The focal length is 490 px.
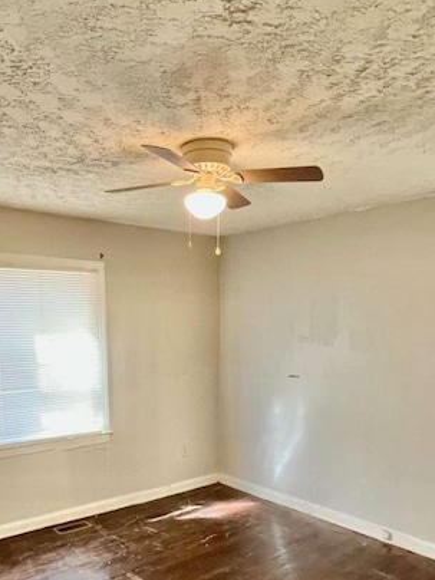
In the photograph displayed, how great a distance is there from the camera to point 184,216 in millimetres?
4032

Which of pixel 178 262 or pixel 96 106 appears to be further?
pixel 178 262

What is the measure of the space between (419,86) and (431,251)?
1699 mm

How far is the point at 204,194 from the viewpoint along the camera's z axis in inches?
93.1

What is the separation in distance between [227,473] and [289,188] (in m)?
2.86

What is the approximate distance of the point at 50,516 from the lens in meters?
3.56

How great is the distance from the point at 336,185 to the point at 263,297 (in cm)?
146

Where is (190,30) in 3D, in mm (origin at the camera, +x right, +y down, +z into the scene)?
(-91, -701, 1637)

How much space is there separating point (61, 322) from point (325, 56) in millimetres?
2685

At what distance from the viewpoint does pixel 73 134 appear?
2354 mm

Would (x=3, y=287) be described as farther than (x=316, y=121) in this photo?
Yes

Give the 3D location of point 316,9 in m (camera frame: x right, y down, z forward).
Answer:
(0.25, -0.70, 1.56)

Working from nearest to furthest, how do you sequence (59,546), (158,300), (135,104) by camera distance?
1. (135,104)
2. (59,546)
3. (158,300)

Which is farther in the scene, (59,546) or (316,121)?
(59,546)

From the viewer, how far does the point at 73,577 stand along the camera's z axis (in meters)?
2.74

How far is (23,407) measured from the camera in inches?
138

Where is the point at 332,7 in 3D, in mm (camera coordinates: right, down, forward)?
(292, -707, 1565)

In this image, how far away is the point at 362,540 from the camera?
3.43 metres

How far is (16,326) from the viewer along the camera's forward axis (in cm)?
355

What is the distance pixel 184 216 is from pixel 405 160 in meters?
1.70

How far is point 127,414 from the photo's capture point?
13.6 ft

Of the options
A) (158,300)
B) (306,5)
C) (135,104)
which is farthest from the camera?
(158,300)

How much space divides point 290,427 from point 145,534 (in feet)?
5.11
